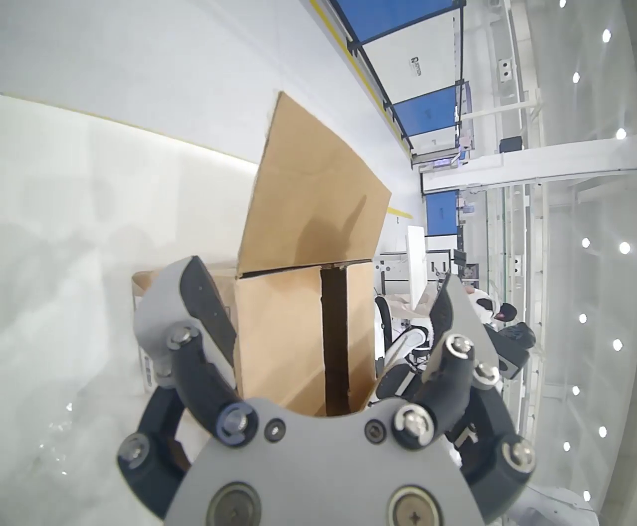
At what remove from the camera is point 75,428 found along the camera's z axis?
0.193m

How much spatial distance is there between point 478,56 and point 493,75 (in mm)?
499

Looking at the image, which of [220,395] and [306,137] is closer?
[220,395]

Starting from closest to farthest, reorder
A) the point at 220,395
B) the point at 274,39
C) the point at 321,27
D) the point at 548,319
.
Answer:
the point at 220,395, the point at 274,39, the point at 321,27, the point at 548,319

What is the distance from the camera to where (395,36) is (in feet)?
7.617

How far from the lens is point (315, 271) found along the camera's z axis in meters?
0.256

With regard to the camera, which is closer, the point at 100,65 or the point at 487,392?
the point at 487,392

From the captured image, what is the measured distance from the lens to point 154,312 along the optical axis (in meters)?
0.077

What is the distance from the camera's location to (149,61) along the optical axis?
82.1 cm

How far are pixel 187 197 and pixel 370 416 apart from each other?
12.92 inches

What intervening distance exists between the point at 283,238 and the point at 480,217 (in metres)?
7.198

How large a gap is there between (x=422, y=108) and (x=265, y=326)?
4490mm

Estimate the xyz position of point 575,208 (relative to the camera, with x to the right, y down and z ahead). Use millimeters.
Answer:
(5579, -1206, 4912)

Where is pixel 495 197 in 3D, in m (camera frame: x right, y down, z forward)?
(4.268, -1.635, 5.850)

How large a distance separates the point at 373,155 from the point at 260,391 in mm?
3363

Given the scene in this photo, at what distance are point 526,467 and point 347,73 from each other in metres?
3.133

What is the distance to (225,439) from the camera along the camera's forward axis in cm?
5.3

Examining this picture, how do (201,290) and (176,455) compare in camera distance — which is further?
(201,290)

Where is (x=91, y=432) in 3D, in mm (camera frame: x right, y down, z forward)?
(-220, 159, 203)

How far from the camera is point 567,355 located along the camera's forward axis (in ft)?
16.787

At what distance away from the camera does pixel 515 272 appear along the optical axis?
573.6 cm

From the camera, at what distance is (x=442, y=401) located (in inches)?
2.49

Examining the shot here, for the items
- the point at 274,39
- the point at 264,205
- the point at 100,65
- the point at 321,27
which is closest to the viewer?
the point at 264,205
